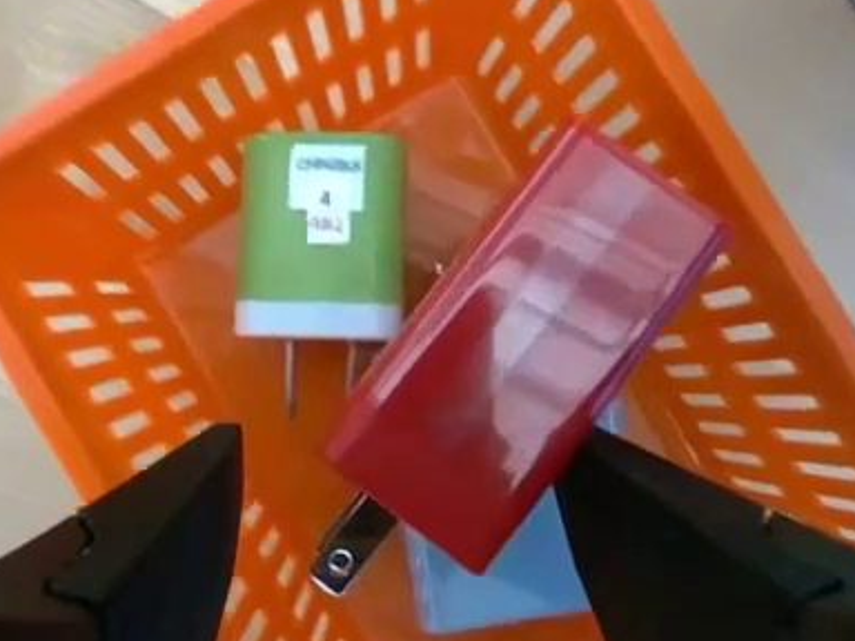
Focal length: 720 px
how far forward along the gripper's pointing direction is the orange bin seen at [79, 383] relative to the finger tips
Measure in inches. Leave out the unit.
0.4
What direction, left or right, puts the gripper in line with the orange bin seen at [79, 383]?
left
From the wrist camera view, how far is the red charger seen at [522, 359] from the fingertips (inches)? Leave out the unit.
1.1
